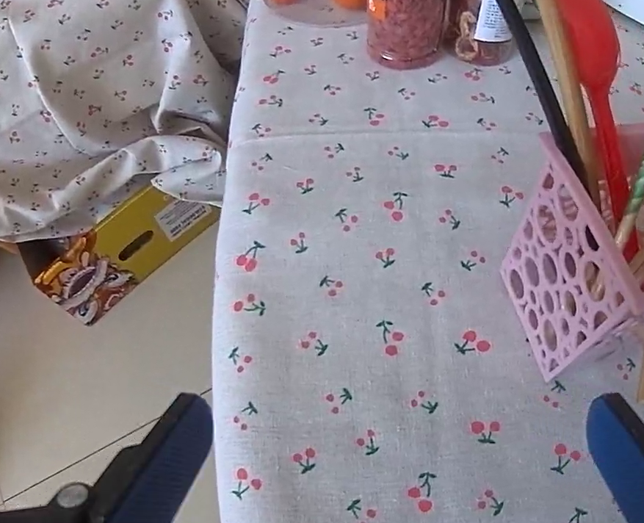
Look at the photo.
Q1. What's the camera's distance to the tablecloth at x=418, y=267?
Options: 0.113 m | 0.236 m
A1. 0.236 m

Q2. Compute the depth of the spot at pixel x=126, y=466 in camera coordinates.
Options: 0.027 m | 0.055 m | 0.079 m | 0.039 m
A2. 0.079 m

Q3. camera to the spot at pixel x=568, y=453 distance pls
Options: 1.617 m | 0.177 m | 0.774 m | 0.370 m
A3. 0.177 m

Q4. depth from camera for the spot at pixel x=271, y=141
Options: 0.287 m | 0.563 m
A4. 0.287 m

